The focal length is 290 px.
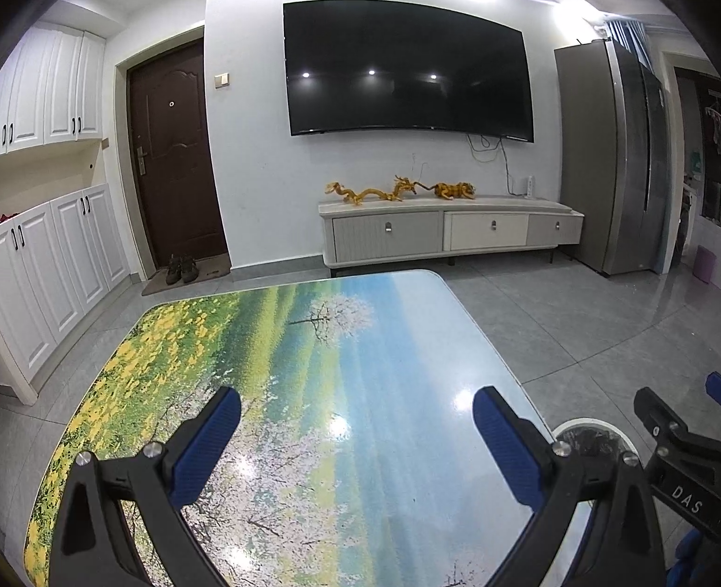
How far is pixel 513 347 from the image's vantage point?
0.983m

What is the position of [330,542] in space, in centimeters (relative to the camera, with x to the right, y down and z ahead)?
(-2.1, 17.3, 14.3)

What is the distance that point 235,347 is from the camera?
353 millimetres

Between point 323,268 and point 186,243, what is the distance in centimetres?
133.7

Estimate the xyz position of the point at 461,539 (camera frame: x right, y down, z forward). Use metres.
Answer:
(0.072, 0.170, 0.135)

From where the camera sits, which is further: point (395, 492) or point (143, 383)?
point (143, 383)

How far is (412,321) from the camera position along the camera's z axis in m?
0.382

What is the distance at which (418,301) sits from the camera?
424 mm

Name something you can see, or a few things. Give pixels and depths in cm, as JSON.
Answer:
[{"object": "wall-mounted black television screen", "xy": [408, 75], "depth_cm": 123.3}, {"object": "table", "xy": [315, 364], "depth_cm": 31.9}, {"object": "glossy landscape-printed counter", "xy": [464, 399], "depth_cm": 25.5}]

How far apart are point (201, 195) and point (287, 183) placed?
99.6 cm

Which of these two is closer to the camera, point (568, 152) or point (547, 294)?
point (547, 294)

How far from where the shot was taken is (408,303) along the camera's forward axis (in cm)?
42.3

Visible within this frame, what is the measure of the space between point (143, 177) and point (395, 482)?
270.5 cm

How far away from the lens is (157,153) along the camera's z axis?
171.6 cm

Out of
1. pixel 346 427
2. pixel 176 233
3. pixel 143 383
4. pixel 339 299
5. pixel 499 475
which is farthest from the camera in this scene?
pixel 176 233

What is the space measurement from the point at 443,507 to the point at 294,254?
5.454ft

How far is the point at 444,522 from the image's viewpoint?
15.1 cm

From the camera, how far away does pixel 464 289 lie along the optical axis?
1407 millimetres
